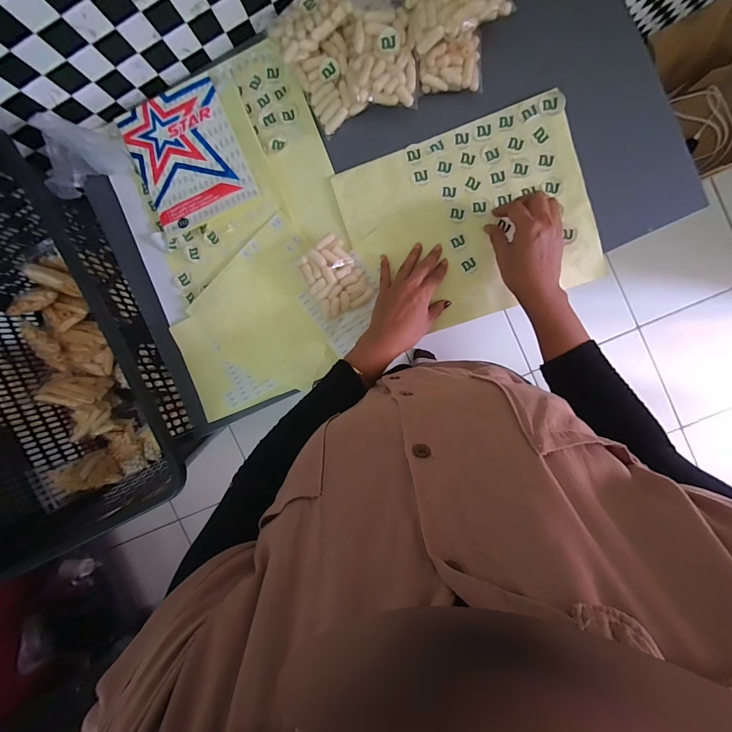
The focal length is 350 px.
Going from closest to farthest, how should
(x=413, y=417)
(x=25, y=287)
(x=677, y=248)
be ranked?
(x=413, y=417) < (x=25, y=287) < (x=677, y=248)

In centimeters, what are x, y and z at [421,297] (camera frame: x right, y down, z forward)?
(7.2, -8.9, 45.6)

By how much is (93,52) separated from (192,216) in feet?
0.699

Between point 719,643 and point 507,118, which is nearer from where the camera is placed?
point 719,643

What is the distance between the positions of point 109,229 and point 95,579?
1454 mm

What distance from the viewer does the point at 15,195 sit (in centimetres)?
57.0

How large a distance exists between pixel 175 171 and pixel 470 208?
0.443 metres

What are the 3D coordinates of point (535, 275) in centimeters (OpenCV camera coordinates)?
(20.4, -10.9, 42.3)

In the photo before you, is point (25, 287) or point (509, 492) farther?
point (25, 287)

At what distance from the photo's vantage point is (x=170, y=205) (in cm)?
53.6

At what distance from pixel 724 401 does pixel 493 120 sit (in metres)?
1.506

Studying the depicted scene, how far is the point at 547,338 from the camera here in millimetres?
432

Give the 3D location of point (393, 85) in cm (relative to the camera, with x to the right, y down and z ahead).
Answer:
(3.6, -36.5, 45.8)

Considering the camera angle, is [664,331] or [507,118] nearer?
[507,118]

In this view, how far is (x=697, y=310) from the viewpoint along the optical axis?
1307 millimetres

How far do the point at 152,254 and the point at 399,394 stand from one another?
469 mm

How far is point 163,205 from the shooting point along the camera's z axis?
53.6 cm

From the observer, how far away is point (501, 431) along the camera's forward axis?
0.246 meters

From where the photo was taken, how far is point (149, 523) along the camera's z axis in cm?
150.1

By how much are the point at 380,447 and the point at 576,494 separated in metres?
0.125

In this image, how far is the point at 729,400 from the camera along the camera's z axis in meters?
1.307

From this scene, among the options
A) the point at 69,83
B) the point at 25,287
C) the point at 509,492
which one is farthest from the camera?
the point at 25,287

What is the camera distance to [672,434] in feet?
4.154
